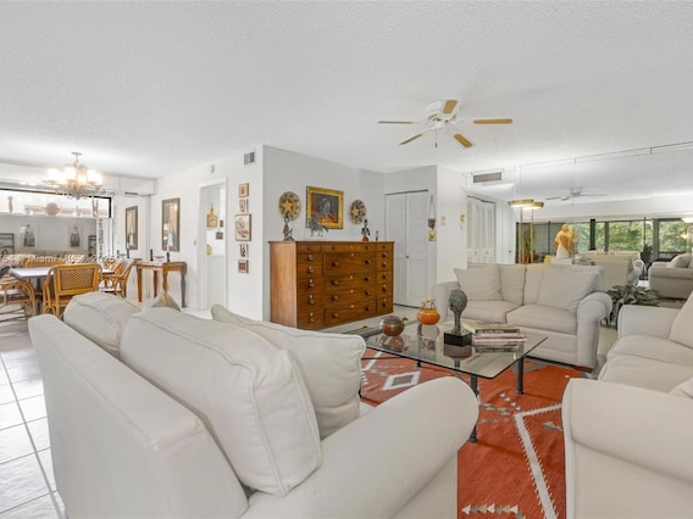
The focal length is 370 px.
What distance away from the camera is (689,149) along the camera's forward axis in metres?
4.56

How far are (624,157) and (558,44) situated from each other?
3.63 metres

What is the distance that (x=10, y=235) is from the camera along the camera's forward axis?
885cm

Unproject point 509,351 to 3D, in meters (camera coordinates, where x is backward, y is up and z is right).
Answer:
(-2.32, -0.58, 1.04)

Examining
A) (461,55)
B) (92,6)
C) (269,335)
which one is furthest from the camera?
(461,55)

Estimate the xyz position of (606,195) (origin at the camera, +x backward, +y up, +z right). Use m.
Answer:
(-5.67, 1.00, 4.05)

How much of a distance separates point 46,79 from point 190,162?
110 inches

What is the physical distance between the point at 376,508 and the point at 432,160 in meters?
5.21

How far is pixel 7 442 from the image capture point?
201cm

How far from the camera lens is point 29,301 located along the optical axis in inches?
195

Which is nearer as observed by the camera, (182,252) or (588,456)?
(588,456)

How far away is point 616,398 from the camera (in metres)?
1.12

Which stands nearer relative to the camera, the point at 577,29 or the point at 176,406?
the point at 176,406

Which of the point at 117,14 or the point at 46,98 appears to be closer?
the point at 117,14

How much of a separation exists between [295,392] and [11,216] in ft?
37.3

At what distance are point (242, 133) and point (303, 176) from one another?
3.89ft

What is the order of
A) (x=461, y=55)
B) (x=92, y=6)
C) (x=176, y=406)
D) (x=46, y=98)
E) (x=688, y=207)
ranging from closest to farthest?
(x=176, y=406)
(x=92, y=6)
(x=461, y=55)
(x=46, y=98)
(x=688, y=207)

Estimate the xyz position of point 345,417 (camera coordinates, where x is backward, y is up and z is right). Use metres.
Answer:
(-1.01, -0.43, 0.00)

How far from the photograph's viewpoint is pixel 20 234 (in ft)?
29.4

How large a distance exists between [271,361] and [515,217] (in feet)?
21.6

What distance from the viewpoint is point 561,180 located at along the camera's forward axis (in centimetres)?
599

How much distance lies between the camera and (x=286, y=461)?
74 centimetres

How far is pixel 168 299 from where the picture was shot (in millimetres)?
1603
